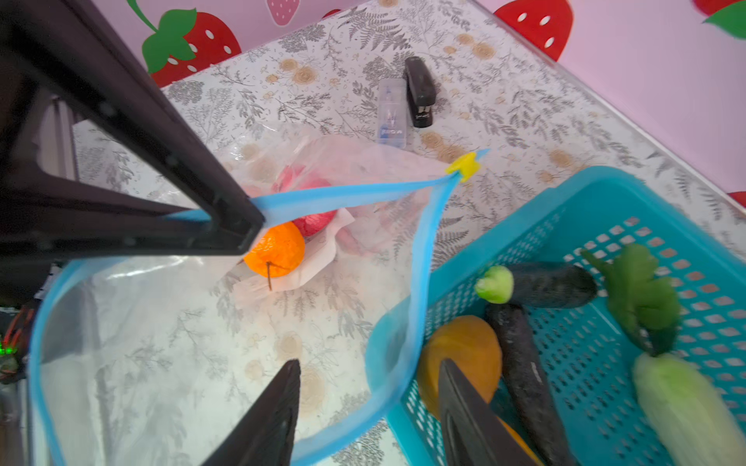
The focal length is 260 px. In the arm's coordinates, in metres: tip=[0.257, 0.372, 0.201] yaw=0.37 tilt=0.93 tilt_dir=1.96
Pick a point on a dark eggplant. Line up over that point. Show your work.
Dark eggplant: at (524, 376)
Where the gripper would land: (369, 372)
Error right in the picture: about 0.133 m
Error up in the picture: about -0.005 m
Picture right, in the arm's axes = (cos(yaw), sin(yaw)) = (cos(0.37), sin(0.37)) = (0.932, 0.362)
Picture up, in the arm's axes = (-sin(yaw), cos(yaw)) = (-0.362, 0.932)
Move = error right * picture right + error up * picture up = 0.133 * (0.932, 0.362) + (-0.005) * (-0.362, 0.932) = (0.126, 0.043) m
Target = tip + move = (0.257, 0.372) + (0.126, 0.043) = (0.383, 0.415) m
Length of the move = sqrt(0.126^2 + 0.043^2) = 0.133 m
Already lined up (within 0.02 m)? 0.133 >= 0.02, so no
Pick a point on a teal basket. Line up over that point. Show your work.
Teal basket: at (602, 212)
Where the gripper would land: (369, 372)
Error right in the picture: about 0.211 m
Error up in the picture: about 0.119 m
Picture right, in the arm's axes = (cos(yaw), sin(yaw)) = (cos(0.37), sin(0.37)) = (0.932, 0.362)
Picture up, in the arm's axes = (-sin(yaw), cos(yaw)) = (-0.362, 0.932)
Move = error right * picture right + error up * picture up = 0.211 * (0.932, 0.362) + 0.119 * (-0.362, 0.932) = (0.154, 0.187) m
Target = tip + move = (0.257, 0.372) + (0.154, 0.187) = (0.411, 0.559) m
Length of the move = sqrt(0.154^2 + 0.187^2) = 0.242 m
Already lined up (within 0.02 m)? 0.242 >= 0.02, so no
